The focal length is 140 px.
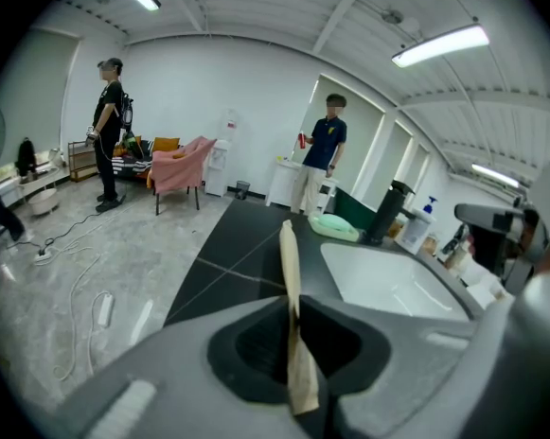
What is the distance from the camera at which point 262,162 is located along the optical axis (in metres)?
2.368

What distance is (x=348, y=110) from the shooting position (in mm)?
2062

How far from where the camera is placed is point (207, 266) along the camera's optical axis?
0.162 m

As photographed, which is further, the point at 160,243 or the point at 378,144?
the point at 378,144

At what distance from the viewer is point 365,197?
2.860 meters

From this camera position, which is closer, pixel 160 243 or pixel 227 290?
pixel 227 290

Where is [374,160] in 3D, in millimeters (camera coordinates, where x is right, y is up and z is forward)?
(1982, 1235, 2389)

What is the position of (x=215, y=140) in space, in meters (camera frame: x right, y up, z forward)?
(-0.684, 0.891, 1.469)

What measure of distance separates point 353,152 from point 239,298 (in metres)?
3.124

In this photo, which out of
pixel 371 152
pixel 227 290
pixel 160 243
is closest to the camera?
pixel 227 290

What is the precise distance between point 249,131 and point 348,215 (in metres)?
2.177

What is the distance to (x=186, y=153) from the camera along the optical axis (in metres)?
1.676

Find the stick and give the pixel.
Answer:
(288,261)

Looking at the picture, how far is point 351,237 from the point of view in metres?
0.309

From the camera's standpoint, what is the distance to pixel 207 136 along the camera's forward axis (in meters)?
2.116

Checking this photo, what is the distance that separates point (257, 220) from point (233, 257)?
11.6cm

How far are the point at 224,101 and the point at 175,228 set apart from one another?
205.3cm

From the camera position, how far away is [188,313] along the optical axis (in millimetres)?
110
